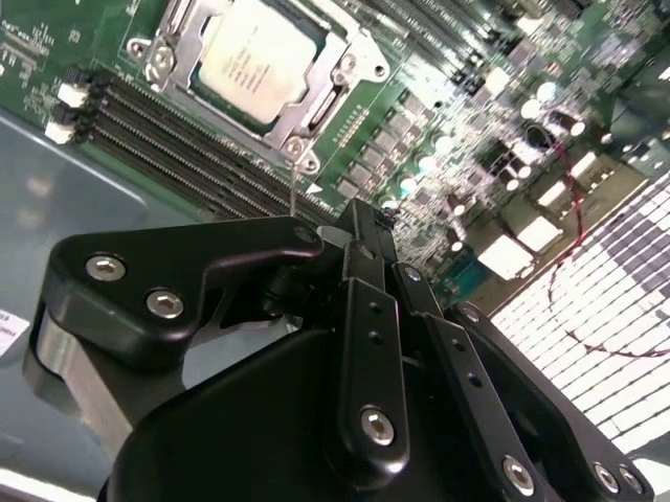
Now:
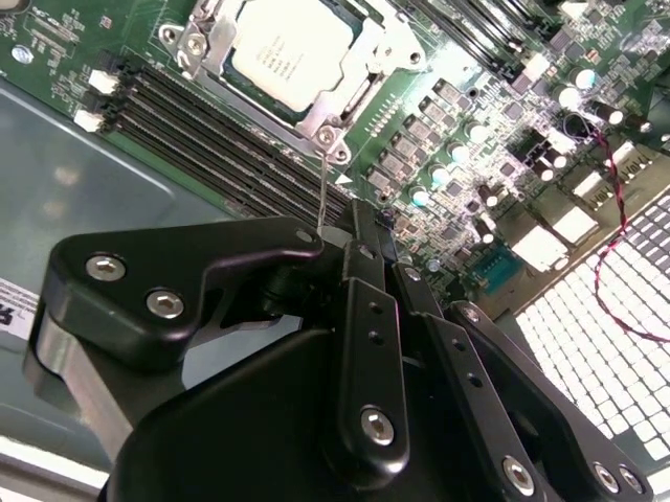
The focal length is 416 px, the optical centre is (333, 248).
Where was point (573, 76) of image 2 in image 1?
[535, 89]
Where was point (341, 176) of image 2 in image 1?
[312, 185]
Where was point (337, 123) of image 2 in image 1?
[305, 134]
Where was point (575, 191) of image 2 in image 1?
[540, 201]
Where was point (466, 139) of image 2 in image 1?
[432, 149]
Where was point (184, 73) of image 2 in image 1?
[153, 86]
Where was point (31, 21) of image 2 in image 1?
[2, 35]
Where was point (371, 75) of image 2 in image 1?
[336, 87]
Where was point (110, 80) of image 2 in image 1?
[79, 92]
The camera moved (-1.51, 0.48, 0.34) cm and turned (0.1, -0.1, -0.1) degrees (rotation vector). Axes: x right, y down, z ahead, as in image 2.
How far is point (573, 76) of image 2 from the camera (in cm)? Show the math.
In image 1: (535, 89)
Lens distortion: small
With the camera's turn undone = (535, 89) rotated by (-0.1, 0.1, 0.1) degrees = (536, 90)
Disparity in x = 536 - 573 = -37 px
Pixels from centre = 536 - 333 = 203 px
Depth = (focal length * move right - pixels from centre * move ahead) / disparity = (416 * (-1.51) - 203 * 0.34) / (-37) = (-628.16 - 69.02) / (-37) = -697.18 / (-37) = 18.8 cm
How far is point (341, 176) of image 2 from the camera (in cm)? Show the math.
In image 1: (312, 185)
Lens distortion: small
With the camera's turn undone = (312, 185) rotated by (-0.1, 0.1, 0.1) degrees = (313, 186)
Disparity in x = 313 - 341 = -28 px
Pixels from centre = 313 - 333 = -20 px
Depth = (focal length * move right - pixels from centre * move ahead) / disparity = (416 * (-1.51) - (-20) * 0.34) / (-28) = (-628.16 - (-6.8)) / (-28) = -621.36 / (-28) = 22.2 cm
